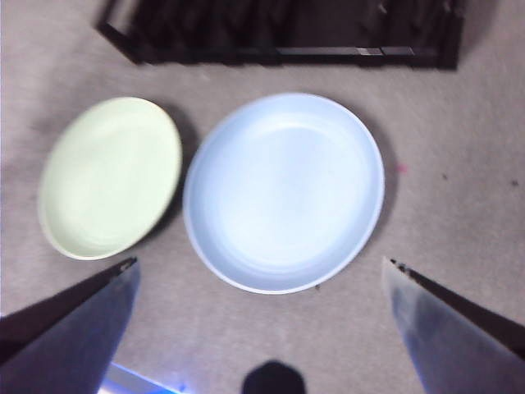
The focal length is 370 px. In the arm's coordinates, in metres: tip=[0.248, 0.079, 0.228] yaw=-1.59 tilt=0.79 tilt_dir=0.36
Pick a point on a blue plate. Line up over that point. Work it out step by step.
Blue plate: pixel (285, 186)
Where the gripper would land: (350, 305)
Gap right in the image: about -0.058 m
Gap up in the image: about 0.117 m
Image right, in the arm's axes = (cos(yaw), sin(yaw)) = (cos(-1.59), sin(-1.59)) = (-0.019, -1.000)
Image up, in the arm's axes = (-sin(yaw), cos(yaw)) = (1.000, -0.019)
Move = gap right * image right + gap up * image up = -0.058 * (-0.019, -1.000) + 0.117 * (1.000, -0.019) = (0.118, 0.056) m
New position = tip + move = (0.248, 0.079) + (0.118, 0.056) = (0.366, 0.135) m
Distance to move = sqrt(0.118^2 + 0.056^2) = 0.131 m
Lined up already (within 0.02 m)? 0.131 >= 0.02, so no
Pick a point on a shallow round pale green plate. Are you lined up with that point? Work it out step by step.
Shallow round pale green plate: pixel (111, 171)
Where the gripper would land: (350, 305)
Gap right in the image: about -0.283 m
Gap up in the image: about 0.162 m
Image right, in the arm's axes = (cos(yaw), sin(yaw)) = (cos(-1.59), sin(-1.59)) = (-0.019, -1.000)
Image up, in the arm's axes = (-sin(yaw), cos(yaw)) = (1.000, -0.019)
Move = gap right * image right + gap up * image up = -0.283 * (-0.019, -1.000) + 0.162 * (1.000, -0.019) = (0.167, 0.280) m
New position = tip + move = (0.248, 0.079) + (0.167, 0.280) = (0.415, 0.359) m
Distance to move = sqrt(0.167^2 + 0.280^2) = 0.326 m
Lined up (within 0.02 m)? 0.326 >= 0.02, so no
